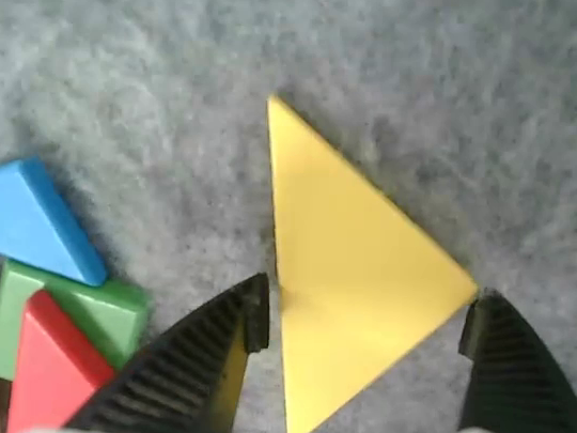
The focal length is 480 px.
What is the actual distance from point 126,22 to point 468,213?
89 mm

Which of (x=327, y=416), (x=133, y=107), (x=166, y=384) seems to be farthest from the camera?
(x=327, y=416)

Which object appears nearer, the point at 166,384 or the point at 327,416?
the point at 166,384

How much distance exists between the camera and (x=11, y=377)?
0.427 ft

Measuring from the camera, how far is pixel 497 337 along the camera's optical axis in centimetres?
10.0

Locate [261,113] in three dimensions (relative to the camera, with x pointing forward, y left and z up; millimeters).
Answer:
(111, 6, 24)

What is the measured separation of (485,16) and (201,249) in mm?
84

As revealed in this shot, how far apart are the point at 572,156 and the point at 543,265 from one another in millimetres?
28

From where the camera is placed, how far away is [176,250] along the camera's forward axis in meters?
0.125

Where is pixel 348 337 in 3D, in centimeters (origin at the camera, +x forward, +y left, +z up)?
(12.5, -1.5, -3.1)

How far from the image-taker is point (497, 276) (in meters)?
0.123

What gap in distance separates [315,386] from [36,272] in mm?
77

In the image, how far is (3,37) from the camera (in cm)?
10.7

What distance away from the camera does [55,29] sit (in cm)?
10.6

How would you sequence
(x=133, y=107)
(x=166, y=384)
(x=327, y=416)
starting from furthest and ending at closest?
(x=327, y=416) → (x=133, y=107) → (x=166, y=384)

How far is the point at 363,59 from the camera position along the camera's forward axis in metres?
0.105

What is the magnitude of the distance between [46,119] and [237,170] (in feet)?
0.151

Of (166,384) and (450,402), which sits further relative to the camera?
(450,402)

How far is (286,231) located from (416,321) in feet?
0.131

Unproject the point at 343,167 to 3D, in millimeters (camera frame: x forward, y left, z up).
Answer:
(109, -12, 11)

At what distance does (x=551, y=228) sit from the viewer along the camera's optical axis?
0.118m

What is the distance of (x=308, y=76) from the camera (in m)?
0.107

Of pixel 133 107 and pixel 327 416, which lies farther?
pixel 327 416
